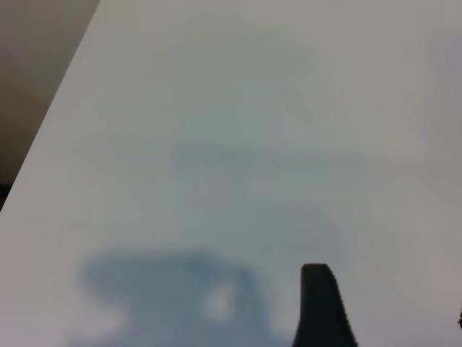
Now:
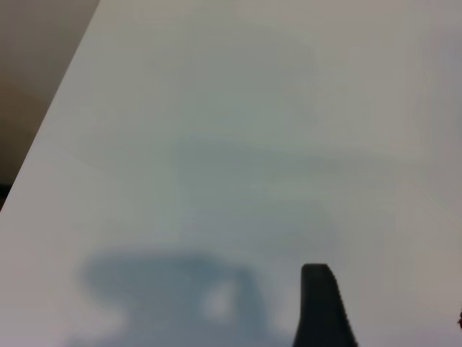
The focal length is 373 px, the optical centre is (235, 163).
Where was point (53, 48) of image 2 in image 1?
[52, 48]
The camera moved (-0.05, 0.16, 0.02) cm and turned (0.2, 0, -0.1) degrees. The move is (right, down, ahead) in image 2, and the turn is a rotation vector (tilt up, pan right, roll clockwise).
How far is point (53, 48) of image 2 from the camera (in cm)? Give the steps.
Same point in image 1: (52, 48)
Lens distortion: small
Without the rotation = (52, 48) rotated by (-0.2, 0, 0.1) degrees = (52, 49)
Disparity in x = 52 − 53 = -1 px, too small to triangulate
Estimated depth ≈ 62.7 cm
